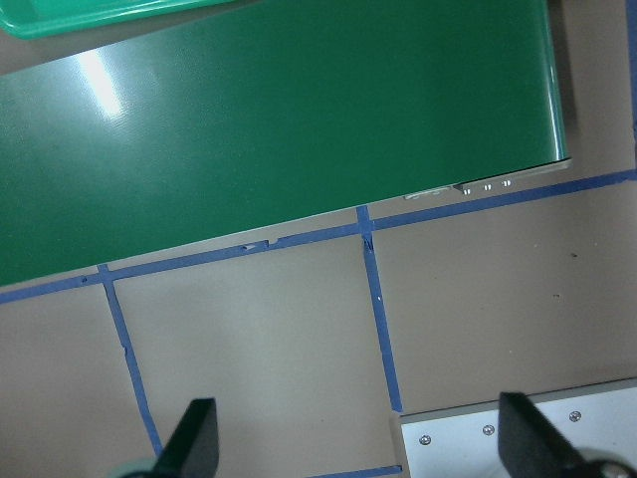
### How far does pixel column 563, row 293 lie from the point of view of this shot (cm)? Leave out the unit.
41.6

### Give me the range from the camera to pixel column 346, row 428. (in cm) Leave out the unit.
45.6

### From where this photo was taken, how far away is pixel column 27, row 347 (cm)? Leave out the unit.
45.2

### Depth reading at pixel column 576, row 300 (cm)? Leave out the unit.
41.7

